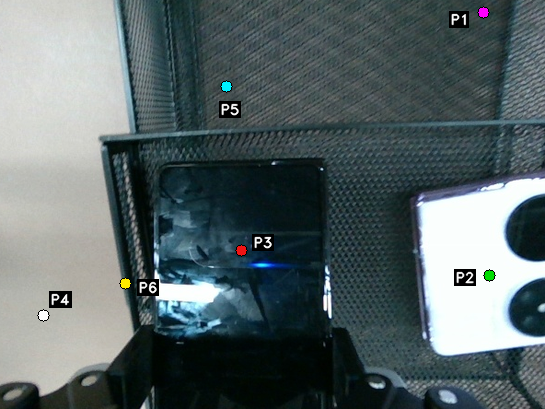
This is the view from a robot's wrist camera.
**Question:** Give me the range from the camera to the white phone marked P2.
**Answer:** ~6 inches.

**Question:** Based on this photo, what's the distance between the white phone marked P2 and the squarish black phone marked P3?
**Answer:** ~5 inches.

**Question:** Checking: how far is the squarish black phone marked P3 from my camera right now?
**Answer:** ~6 inches.

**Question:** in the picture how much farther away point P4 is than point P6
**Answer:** ~7 inches.

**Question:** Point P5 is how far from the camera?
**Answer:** ~11 inches.

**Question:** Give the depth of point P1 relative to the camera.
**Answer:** ~11 inches.

